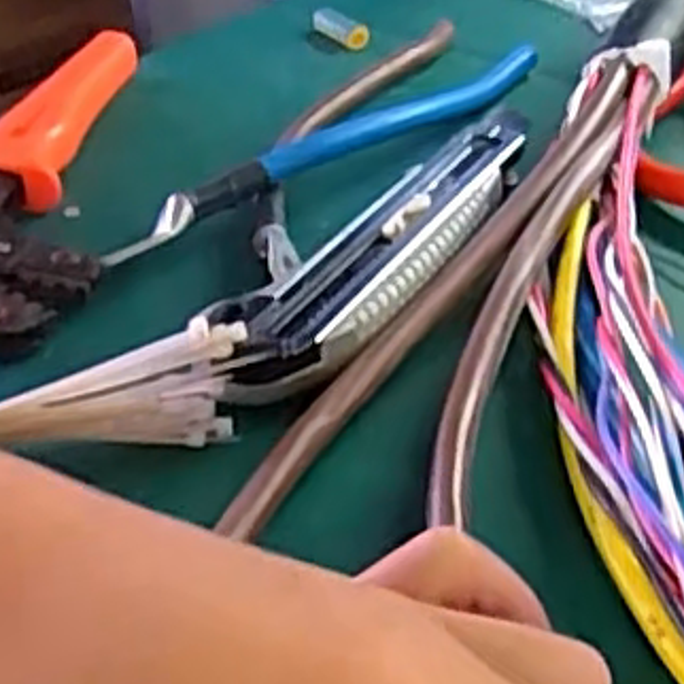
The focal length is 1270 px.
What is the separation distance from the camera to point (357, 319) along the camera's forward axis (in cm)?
34.0

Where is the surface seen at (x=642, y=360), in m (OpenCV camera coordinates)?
(0.073, 0.004, 0.305)

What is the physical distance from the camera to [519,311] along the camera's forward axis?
34.4cm

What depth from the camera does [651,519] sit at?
27.1cm

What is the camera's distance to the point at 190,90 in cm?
50.3

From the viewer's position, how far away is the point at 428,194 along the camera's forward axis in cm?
39.0

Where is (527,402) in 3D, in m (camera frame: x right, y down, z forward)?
(0.047, 0.015, 0.320)

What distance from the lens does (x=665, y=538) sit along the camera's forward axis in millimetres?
266

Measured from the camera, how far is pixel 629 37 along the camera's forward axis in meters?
0.444

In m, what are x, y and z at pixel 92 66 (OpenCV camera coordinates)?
(-0.093, -0.104, 0.474)

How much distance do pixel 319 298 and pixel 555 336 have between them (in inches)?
2.53

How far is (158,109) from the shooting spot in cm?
49.8

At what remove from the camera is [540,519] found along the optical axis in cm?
29.1
